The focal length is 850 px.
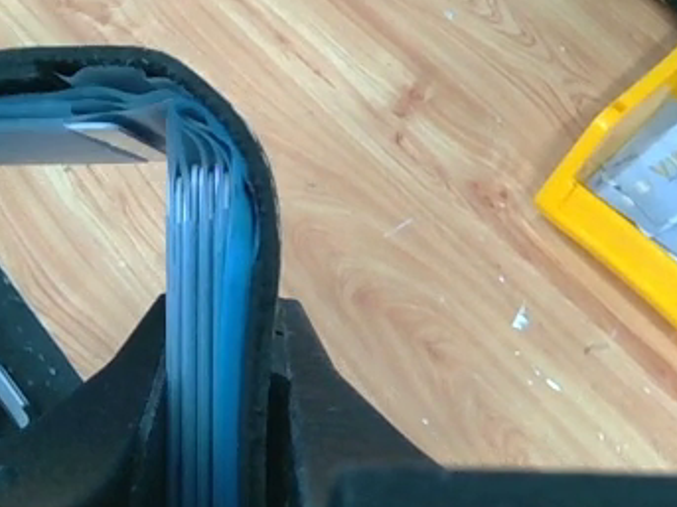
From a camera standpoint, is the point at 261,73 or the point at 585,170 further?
the point at 261,73

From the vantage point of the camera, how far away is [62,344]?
1.664ft

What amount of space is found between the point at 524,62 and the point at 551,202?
0.132m

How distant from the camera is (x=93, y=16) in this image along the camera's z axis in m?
0.602

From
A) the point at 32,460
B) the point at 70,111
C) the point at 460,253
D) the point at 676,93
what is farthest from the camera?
the point at 676,93

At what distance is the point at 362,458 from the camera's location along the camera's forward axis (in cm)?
8.1

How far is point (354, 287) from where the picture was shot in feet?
1.739

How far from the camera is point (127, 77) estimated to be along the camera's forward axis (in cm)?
9.5

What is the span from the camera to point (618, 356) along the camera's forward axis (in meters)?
0.520

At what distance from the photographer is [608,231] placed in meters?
0.507

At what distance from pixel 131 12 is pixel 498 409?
37.5 centimetres

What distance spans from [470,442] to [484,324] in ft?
0.235

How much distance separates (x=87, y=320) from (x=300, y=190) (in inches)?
6.24

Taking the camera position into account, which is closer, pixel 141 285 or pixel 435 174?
pixel 141 285

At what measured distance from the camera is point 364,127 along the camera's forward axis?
0.574 metres

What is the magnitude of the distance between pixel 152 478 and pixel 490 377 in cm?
44.2

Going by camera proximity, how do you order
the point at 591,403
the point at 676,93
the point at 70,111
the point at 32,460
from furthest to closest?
the point at 676,93, the point at 591,403, the point at 70,111, the point at 32,460

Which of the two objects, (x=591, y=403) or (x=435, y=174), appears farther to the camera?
(x=435, y=174)

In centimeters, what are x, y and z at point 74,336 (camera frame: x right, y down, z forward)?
(-16.2, 5.0, 50.9)

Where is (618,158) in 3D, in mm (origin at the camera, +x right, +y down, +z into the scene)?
(180, -62, 562)

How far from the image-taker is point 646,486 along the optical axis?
3.5 centimetres

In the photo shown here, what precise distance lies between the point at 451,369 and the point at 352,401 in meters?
0.422

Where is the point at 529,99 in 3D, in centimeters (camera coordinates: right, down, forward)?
(12.9, -10.6, 58.8)
